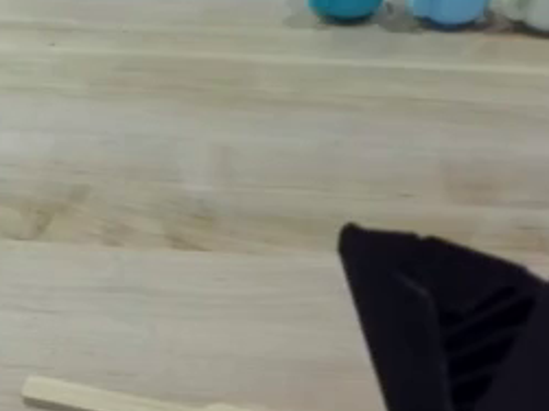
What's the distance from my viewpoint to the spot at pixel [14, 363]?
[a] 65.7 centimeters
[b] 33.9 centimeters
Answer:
b
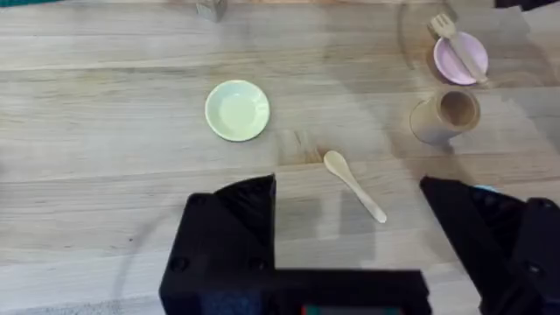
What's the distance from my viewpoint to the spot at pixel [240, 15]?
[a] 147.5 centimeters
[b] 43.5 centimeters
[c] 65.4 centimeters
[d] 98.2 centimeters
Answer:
b
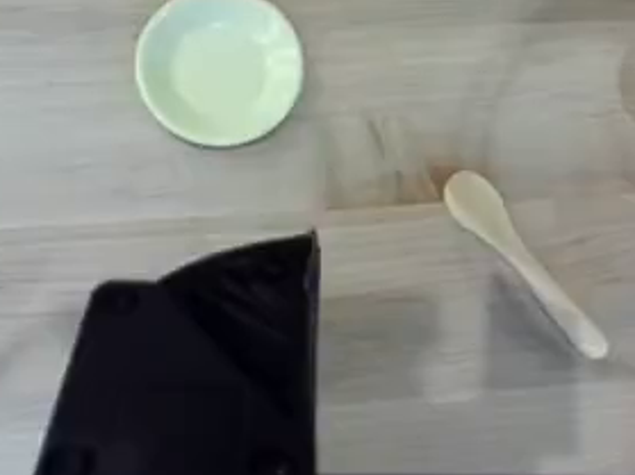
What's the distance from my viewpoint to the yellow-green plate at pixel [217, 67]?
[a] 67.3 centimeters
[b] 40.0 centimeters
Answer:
b
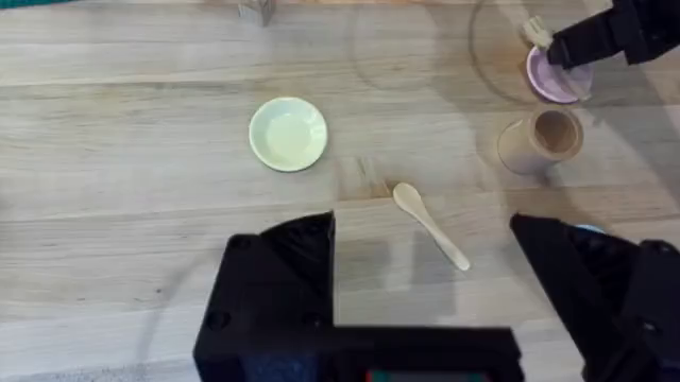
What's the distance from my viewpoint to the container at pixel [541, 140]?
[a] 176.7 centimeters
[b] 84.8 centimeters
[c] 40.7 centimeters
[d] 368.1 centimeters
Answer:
c
